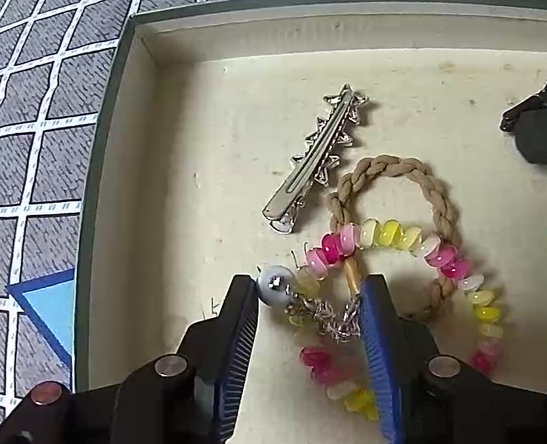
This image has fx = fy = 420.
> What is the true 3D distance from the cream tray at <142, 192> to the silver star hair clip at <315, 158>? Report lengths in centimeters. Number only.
6.6
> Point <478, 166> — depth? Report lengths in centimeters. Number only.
14.4
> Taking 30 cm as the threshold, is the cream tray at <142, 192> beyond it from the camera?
No
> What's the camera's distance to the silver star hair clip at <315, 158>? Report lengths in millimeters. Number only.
145
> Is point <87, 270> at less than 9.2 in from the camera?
Yes
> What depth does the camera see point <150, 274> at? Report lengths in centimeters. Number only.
14.6
